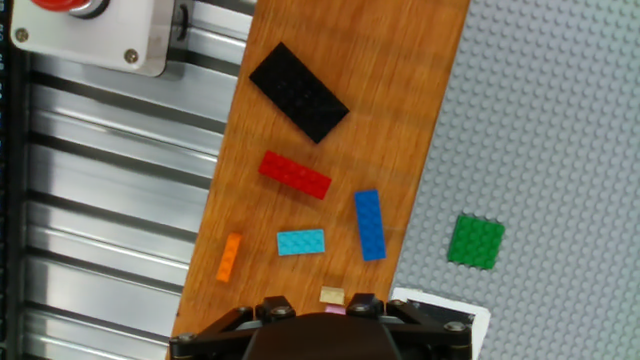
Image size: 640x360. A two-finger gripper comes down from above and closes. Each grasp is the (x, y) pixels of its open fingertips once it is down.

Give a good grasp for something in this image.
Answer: [[209, 248], [252, 261]]

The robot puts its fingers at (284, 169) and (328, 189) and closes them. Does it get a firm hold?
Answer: No

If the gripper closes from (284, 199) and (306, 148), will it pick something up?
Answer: Yes

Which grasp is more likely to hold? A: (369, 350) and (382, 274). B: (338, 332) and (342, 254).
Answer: B

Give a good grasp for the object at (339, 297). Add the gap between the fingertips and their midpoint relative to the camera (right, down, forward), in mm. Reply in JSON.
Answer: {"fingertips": [[330, 314], [334, 272]], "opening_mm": 30, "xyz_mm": [6, 75, 318]}

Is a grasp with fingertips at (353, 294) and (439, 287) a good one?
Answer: No

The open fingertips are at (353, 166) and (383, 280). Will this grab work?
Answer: Yes

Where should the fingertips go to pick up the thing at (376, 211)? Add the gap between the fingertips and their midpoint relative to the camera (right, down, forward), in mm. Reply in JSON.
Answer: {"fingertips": [[342, 227], [397, 220]], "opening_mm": 38, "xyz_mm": [32, 26, 311]}

